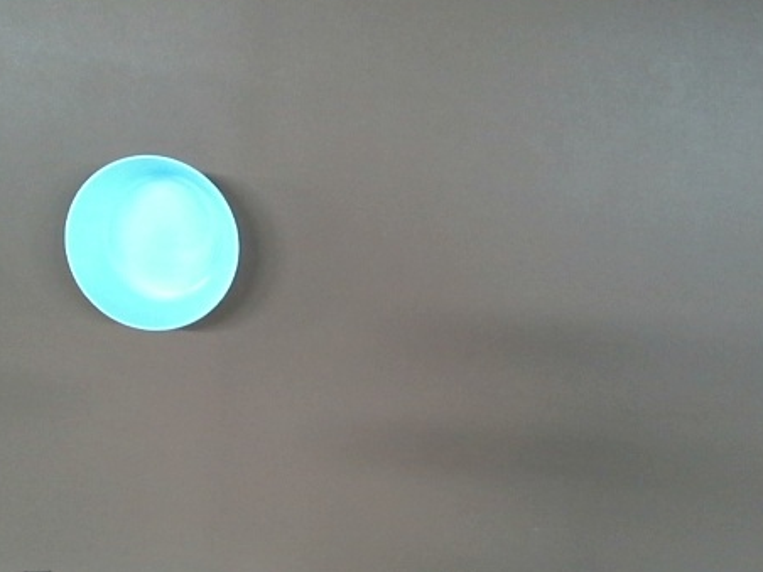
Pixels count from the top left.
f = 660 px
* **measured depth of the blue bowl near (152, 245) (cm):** 49
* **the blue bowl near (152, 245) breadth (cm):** 12
